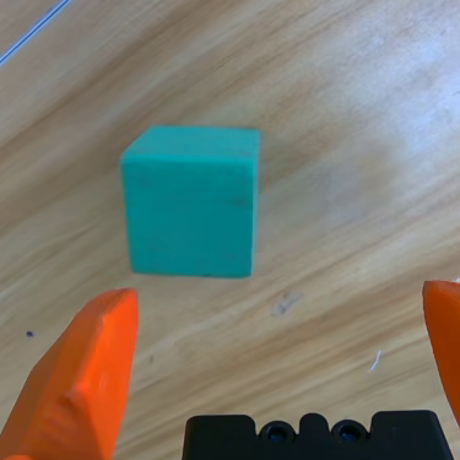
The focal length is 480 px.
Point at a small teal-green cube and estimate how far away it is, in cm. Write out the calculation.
Pixel: (188, 177)
Opposite edges: (125, 199), (256, 203)
Size in the image = √((256 − 125)² + (203 − 199)²) = 131 px
True size ≈ 4.0 cm
Depth = focal length × true size / size in the image = 480 × 4.0 / 131 = 14.7 cm
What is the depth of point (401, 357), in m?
0.222
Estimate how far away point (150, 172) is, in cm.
14.3
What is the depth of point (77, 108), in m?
0.175
